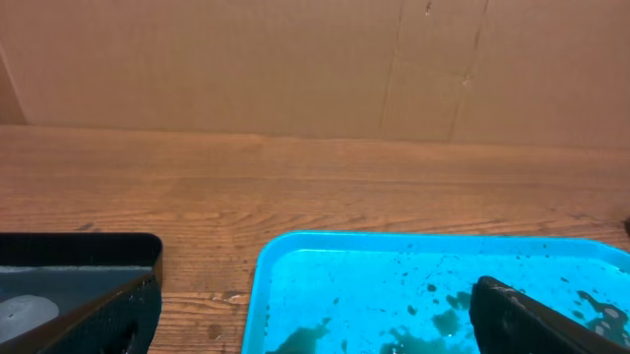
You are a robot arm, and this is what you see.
What's the left-right separation from the fingertips to the tray at (359,291)? Answer in cm. Use a full sentence.
=> Relative to the jaws, the side-to-side position of the tray at (359,291) is 4.2 cm to the right.
Along the viewing direction, how far away is the tray at (359,291)? Answer in cm. Use a full sentence.
=> Relative to the camera, the tray at (359,291) sits at a depth of 30.1 cm.
How far above or below the gripper's pointing line is the tray at (359,291) in the wrist camera image? Answer in cm. Use a full sentence.
=> On the wrist cam picture, the tray at (359,291) is away from where the fingers aim, vertically, by 15.7 cm down.
